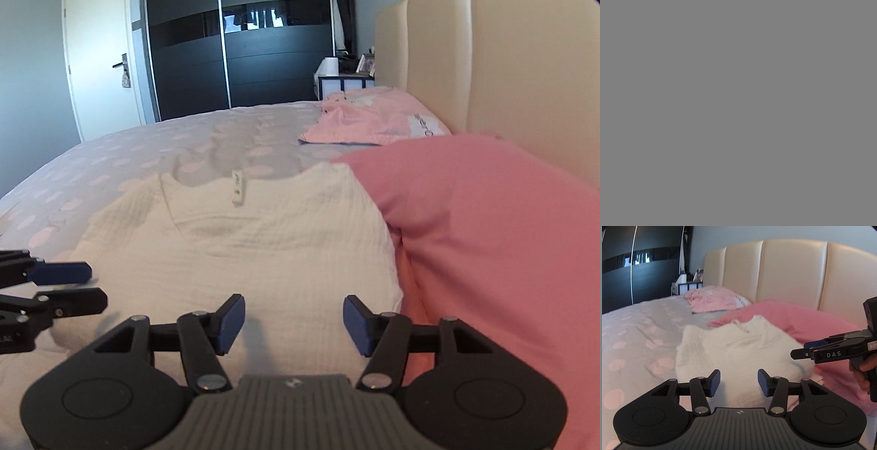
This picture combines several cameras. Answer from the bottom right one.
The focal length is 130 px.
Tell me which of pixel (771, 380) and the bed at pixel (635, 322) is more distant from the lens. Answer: the bed at pixel (635, 322)
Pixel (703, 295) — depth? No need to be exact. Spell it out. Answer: eighty-nine centimetres
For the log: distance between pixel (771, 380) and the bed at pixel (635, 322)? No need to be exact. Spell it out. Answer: eighty centimetres
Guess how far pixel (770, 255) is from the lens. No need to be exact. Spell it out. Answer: seventy-three centimetres
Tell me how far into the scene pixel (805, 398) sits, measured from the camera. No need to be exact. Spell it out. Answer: six centimetres
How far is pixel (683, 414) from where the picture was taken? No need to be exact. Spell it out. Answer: five centimetres
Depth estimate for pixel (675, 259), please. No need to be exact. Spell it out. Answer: one hundred seventy-six centimetres
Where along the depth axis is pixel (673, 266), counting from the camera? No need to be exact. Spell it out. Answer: one hundred eighty centimetres
